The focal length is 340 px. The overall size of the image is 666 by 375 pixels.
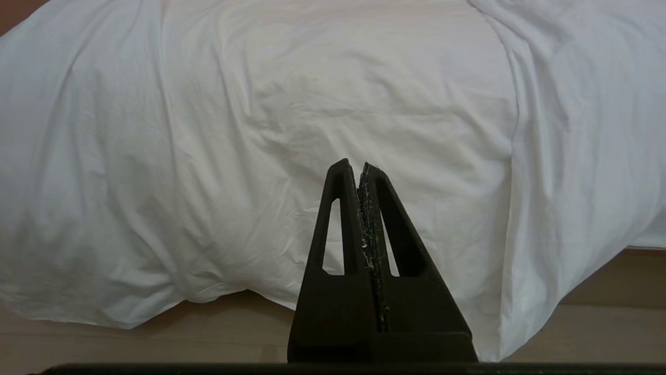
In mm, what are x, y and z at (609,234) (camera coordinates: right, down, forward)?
(308, 52, 369)

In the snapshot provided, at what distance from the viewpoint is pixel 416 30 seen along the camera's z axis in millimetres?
456

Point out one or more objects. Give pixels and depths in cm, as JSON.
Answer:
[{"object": "duvet", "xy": [292, 120], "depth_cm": 43.2}]

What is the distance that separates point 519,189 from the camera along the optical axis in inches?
16.07

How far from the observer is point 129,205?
1.602 ft

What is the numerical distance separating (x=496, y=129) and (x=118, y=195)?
1.719 feet

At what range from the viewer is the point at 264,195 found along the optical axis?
1.522 ft

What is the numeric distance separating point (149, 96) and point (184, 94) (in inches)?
1.92

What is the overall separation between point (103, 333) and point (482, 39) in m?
0.93

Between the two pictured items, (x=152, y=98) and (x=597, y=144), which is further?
(x=152, y=98)

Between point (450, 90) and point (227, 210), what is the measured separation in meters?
0.33

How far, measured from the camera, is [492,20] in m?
0.49

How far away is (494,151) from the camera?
42.1 centimetres

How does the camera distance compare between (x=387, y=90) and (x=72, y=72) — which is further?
(x=72, y=72)

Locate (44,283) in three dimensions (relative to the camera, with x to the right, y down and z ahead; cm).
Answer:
(-49.5, 16.3, 56.7)

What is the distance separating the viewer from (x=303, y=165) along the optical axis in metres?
0.45

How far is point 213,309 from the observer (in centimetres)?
77.2

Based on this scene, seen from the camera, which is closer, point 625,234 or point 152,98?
point 625,234
